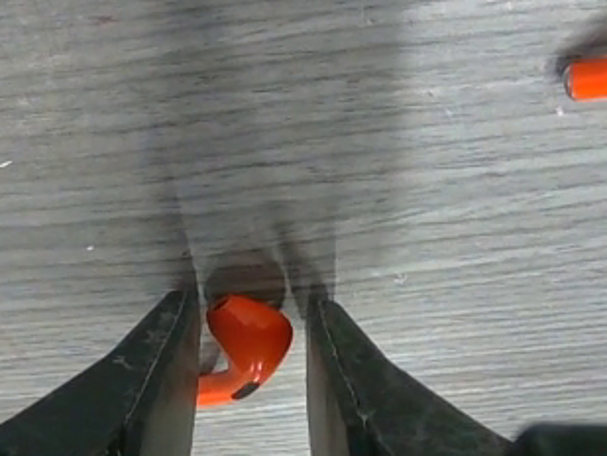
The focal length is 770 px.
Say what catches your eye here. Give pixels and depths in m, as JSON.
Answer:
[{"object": "earbud", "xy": [244, 344], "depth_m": 0.144}]

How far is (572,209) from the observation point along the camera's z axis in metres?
0.141

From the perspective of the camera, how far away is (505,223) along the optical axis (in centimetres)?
14.2

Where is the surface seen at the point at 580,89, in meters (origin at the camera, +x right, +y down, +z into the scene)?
(0.042, -0.021, 0.119)

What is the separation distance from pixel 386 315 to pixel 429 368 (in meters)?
0.019

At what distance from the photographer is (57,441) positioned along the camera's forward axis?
0.248ft

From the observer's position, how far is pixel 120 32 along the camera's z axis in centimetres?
11.3

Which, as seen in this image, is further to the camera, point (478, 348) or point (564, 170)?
point (478, 348)

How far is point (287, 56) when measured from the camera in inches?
4.65

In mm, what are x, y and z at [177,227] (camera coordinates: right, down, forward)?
(-23, 0, 137)

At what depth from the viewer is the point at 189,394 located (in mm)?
129

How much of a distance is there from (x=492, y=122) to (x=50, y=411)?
0.083m

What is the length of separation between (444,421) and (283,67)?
0.197 ft

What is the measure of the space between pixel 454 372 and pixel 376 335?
2.2 centimetres

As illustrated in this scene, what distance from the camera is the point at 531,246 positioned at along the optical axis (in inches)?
5.74

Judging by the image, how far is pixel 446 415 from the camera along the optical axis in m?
0.088

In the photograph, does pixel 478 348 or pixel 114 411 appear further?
pixel 478 348
